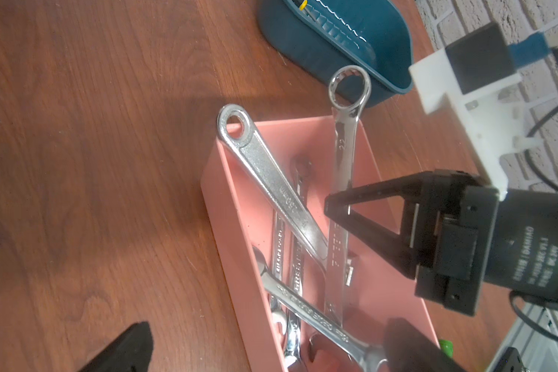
Seen from the camera, the larger wrench at <247, 146> lies at a depth of 0.178 metres.
Measured against the claw, the larger wrench at <247, 146> lies left.
